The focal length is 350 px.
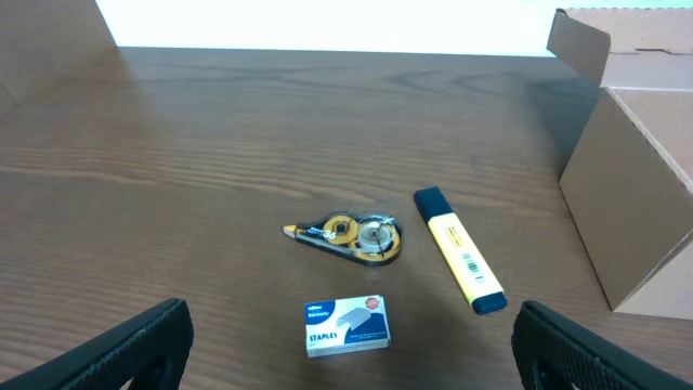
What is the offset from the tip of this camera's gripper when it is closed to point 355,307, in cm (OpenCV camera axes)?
(0.5, 4.0, 13.6)

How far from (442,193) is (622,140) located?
0.429ft

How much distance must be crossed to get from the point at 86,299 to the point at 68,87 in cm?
42.0

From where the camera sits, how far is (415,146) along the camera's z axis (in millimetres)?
383

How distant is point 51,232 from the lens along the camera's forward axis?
0.309 meters

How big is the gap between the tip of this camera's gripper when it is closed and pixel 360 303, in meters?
0.143

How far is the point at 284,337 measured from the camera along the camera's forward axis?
23.3 cm

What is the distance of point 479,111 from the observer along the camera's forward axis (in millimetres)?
433

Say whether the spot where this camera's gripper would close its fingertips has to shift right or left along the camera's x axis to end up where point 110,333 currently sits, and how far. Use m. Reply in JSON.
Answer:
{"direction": "left", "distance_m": 0.048}

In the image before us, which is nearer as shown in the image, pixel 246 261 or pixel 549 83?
pixel 246 261

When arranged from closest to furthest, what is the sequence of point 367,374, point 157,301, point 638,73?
point 367,374
point 157,301
point 638,73

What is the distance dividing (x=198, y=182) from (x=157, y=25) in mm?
410

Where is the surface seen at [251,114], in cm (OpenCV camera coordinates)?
(-12.4, -10.3, 44.4)

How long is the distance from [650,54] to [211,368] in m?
0.439

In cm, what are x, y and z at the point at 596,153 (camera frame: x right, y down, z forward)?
(19.2, -3.3, 27.1)

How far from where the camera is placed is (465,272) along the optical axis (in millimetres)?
249

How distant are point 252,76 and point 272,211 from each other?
293 millimetres

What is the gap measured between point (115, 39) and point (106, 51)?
0.113 feet

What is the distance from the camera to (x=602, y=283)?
0.251 meters

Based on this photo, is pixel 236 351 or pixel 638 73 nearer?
pixel 236 351

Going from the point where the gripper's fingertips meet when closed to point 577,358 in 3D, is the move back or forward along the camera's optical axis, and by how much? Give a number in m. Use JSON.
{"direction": "back", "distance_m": 0.026}

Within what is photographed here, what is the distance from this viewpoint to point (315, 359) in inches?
8.76

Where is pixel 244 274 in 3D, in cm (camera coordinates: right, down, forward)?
(-8.2, 6.1, 27.1)

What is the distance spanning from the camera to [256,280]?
0.267 m

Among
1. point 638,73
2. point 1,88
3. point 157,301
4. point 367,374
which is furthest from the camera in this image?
point 1,88

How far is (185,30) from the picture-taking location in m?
0.596

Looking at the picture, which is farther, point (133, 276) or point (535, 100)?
point (535, 100)
